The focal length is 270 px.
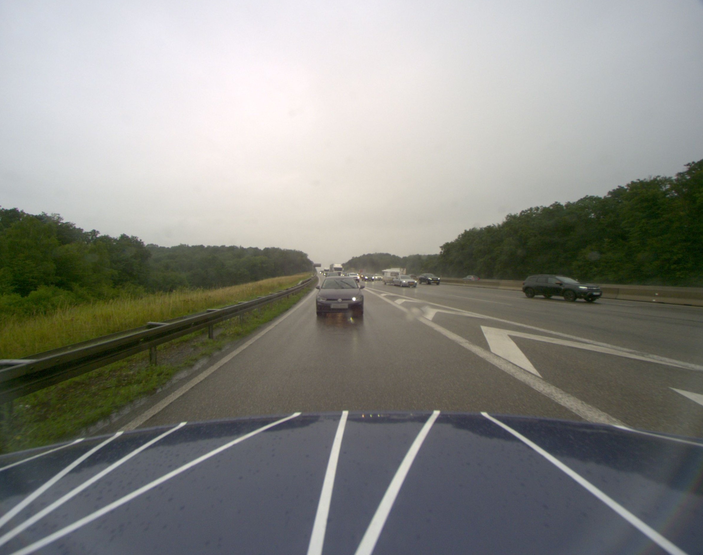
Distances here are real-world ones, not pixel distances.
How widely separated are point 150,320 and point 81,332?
6.31ft

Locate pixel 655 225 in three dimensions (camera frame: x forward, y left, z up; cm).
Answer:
(5498, -6020, 1028)

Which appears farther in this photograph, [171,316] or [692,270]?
[692,270]

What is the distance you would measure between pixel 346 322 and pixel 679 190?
255 feet

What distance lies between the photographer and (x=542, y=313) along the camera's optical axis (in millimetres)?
11230

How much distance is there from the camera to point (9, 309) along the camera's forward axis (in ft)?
36.1

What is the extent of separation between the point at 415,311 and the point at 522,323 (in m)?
3.92

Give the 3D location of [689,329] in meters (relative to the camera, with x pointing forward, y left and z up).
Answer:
(8.60, -10.43, -1.62)

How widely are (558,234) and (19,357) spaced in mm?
97469

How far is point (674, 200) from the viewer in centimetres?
5114

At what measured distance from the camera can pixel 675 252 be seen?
154 feet

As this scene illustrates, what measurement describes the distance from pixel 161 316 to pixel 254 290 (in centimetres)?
1402

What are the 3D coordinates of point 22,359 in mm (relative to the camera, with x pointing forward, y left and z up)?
(5537, 6938, -1719)

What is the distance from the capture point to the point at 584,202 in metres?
70.2

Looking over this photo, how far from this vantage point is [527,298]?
19.5 metres

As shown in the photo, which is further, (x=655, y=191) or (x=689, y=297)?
(x=655, y=191)

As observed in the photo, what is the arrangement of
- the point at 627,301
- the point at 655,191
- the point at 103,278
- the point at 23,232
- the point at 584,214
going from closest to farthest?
the point at 627,301 < the point at 23,232 < the point at 103,278 < the point at 655,191 < the point at 584,214

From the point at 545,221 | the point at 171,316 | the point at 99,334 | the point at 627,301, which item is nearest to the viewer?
the point at 99,334

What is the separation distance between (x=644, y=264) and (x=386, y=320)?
69.1 meters

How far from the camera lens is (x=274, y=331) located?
793 cm

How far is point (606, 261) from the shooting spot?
57.7 m

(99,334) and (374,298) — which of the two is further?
(374,298)

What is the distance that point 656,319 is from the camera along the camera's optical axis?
34.9ft
